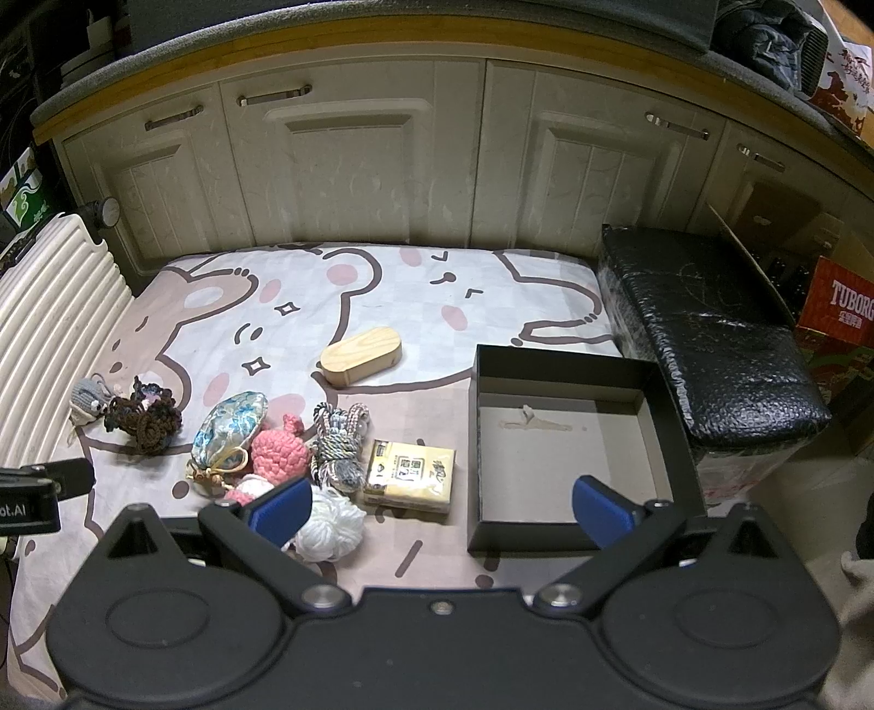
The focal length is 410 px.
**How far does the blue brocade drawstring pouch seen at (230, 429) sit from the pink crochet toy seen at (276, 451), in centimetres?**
Best guess: 4.7 cm.

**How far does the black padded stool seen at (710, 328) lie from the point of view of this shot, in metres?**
About 0.398 m from the camera.

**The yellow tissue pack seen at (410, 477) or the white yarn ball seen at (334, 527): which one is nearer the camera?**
The white yarn ball.

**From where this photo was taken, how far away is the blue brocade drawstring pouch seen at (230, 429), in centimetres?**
The camera is 31.8 cm from the blue brocade drawstring pouch seen at (230, 429).

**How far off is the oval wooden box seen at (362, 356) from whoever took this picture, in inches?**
The oval wooden box seen at (362, 356) sits about 16.6 in away.

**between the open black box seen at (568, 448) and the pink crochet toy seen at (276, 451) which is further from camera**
The open black box.

